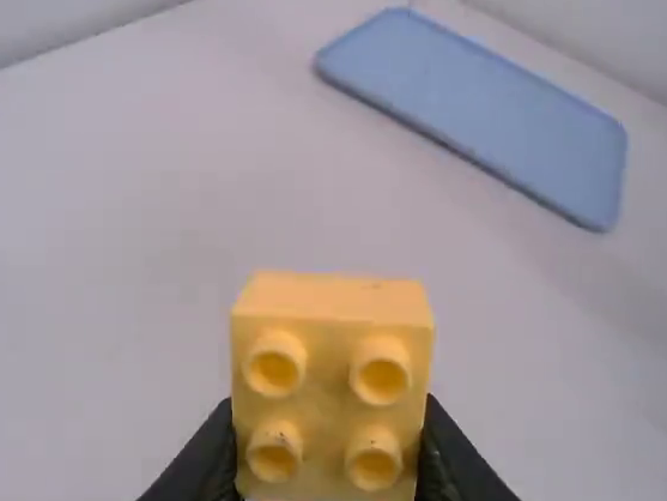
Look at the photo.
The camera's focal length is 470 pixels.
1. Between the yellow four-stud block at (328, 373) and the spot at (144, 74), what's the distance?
18.3 inches
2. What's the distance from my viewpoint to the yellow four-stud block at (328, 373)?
2.9 inches
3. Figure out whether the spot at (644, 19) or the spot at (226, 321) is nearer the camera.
the spot at (226, 321)
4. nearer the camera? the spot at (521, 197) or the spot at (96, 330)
the spot at (96, 330)
